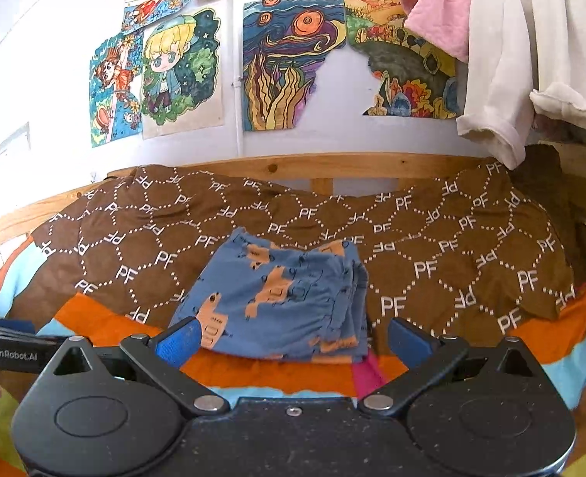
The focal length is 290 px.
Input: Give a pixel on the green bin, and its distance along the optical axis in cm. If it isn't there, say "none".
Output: none
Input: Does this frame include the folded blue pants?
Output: Yes
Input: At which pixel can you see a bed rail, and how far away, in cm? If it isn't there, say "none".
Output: (291, 165), 62.4 cm
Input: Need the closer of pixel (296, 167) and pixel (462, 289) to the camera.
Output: Pixel (462, 289)
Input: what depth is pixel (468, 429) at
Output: 4.0 cm
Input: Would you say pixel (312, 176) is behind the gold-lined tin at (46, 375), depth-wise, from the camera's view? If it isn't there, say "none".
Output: none
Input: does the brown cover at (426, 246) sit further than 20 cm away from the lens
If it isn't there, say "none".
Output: Yes
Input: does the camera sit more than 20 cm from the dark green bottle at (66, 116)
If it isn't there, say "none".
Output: none
